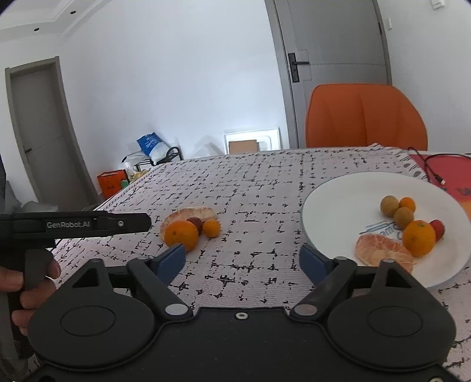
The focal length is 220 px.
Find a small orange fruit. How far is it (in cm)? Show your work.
Location: (211, 227)
Edge pixels: (202, 228), (220, 228)
Size in pixels = 220 - 202 = 18 px
Actual size: about 2.3 cm
Distance from the camera = focal length * actual size / size in pixels = 220 * 2.3 / 18 = 28.1 cm
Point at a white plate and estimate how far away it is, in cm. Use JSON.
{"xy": [342, 210], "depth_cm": 25.4}
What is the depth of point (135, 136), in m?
2.064
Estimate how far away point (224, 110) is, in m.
1.734
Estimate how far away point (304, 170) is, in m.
0.401
